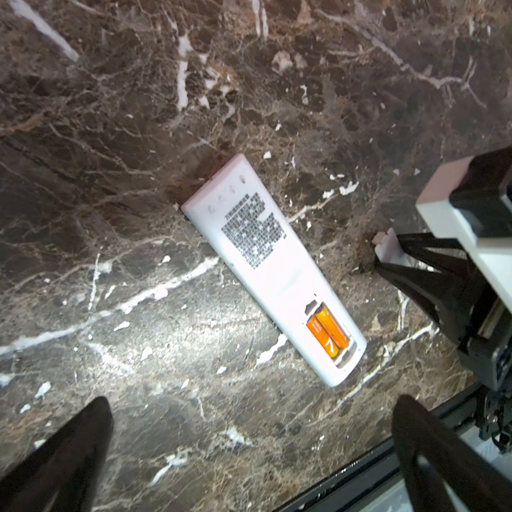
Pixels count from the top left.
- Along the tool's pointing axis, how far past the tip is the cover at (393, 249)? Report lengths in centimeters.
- In the gripper's forward direction, the gap from the tips to the cover at (393, 249) measures 16.5 cm.
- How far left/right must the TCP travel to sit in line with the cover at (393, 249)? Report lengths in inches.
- To line the gripper up with the cover at (393, 249), it needs to move 5.2 in right.
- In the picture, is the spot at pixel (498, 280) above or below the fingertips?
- The spot at pixel (498, 280) appears above the fingertips in the picture.
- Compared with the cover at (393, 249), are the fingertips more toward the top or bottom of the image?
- The fingertips are closer to the bottom edge than the cover at (393, 249).
